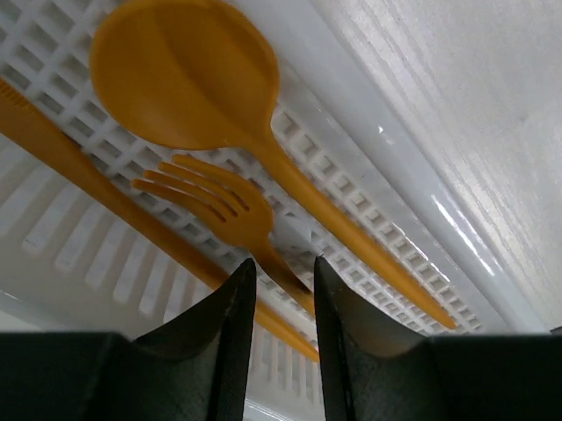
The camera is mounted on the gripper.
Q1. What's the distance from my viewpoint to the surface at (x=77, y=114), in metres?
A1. That's 0.107 m.

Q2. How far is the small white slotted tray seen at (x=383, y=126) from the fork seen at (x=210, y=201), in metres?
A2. Just about 0.059 m.

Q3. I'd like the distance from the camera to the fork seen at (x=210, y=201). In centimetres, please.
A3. About 12.5 cm from the camera.

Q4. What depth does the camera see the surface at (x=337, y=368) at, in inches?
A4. Close to 2.9 in.

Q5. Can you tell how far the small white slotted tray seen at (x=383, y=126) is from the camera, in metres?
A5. That's 0.117 m.

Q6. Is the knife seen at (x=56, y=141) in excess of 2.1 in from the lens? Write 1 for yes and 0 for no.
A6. 1

